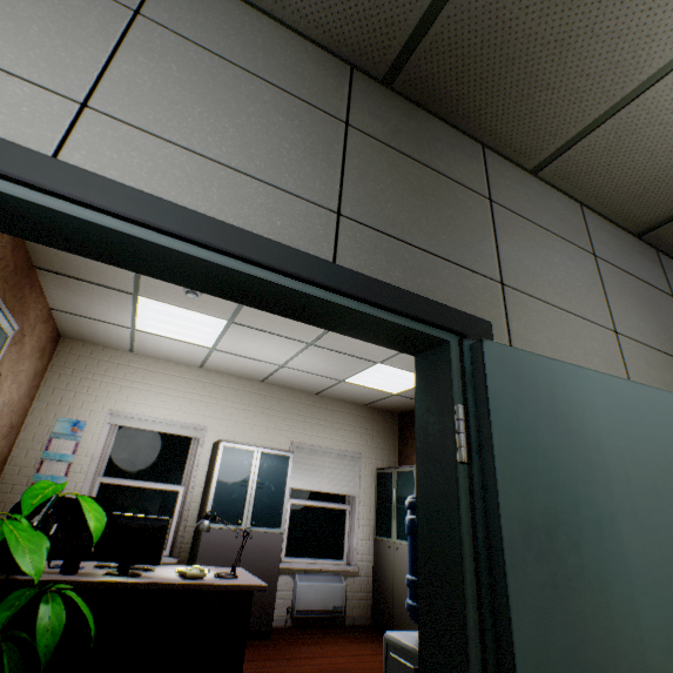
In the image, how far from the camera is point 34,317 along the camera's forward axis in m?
3.85

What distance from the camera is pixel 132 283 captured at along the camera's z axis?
3604 mm

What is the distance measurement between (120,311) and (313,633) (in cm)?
482

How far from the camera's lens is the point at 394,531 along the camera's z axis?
19.0ft

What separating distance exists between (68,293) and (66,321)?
0.90m

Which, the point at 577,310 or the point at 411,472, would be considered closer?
the point at 577,310

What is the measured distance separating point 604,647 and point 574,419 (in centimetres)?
63

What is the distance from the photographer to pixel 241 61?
137cm

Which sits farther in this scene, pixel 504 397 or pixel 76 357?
pixel 76 357

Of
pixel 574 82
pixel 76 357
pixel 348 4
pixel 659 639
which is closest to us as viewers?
pixel 659 639

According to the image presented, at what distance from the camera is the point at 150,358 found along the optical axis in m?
5.54

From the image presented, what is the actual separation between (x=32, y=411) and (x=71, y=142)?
508cm

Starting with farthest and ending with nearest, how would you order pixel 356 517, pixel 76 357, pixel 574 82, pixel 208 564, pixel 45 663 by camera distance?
pixel 356 517
pixel 76 357
pixel 208 564
pixel 45 663
pixel 574 82

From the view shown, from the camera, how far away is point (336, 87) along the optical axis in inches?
62.9

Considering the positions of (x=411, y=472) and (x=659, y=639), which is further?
(x=411, y=472)

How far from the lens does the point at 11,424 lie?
4.12m

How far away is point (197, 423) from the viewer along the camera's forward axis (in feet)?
18.2

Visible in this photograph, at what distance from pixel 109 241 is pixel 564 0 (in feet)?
6.08

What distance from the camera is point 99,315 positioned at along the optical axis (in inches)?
170

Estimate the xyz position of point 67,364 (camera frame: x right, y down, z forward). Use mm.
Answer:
(-3683, 381, 5001)

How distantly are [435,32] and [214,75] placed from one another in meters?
0.95

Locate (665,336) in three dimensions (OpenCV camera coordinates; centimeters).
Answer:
(191, 0, 226)

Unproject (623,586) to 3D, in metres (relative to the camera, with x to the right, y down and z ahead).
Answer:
(0.85, 0.75, 1.18)
